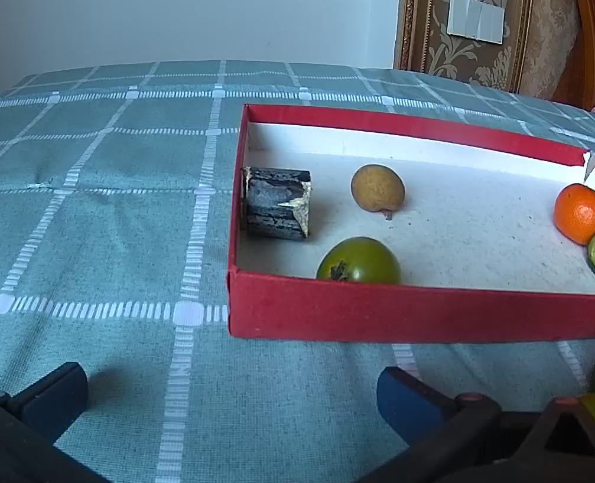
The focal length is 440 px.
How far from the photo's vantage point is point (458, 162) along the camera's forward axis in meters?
0.327

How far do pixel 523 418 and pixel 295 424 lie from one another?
80 mm

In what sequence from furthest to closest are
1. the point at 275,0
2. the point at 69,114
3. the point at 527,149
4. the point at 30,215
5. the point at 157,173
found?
the point at 275,0, the point at 69,114, the point at 527,149, the point at 157,173, the point at 30,215

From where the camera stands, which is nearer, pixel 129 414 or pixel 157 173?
pixel 129 414

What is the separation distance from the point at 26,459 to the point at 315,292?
11.0 centimetres

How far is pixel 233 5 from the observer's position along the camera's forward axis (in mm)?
721

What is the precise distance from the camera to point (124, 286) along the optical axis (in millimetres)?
190

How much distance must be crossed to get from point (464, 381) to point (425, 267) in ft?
0.228

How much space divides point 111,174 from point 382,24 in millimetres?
729

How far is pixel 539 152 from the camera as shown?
332mm

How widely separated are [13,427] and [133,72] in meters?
0.540

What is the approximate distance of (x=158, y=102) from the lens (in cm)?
40.9

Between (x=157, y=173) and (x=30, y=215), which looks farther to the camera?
(x=157, y=173)

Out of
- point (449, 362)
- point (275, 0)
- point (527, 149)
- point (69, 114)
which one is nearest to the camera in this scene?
point (449, 362)

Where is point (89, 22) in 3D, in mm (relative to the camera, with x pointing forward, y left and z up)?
(639, 347, 390)

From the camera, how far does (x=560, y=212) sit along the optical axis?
10.19 inches

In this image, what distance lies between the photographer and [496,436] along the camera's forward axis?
0.088m

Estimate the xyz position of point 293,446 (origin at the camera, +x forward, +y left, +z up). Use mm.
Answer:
(135, 0, -67)

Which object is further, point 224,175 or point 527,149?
point 527,149

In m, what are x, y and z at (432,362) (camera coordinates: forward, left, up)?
(0.171, -0.057, -0.049)

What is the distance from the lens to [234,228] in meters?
0.170

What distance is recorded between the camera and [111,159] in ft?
0.953

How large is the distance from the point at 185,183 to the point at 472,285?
7.14 inches
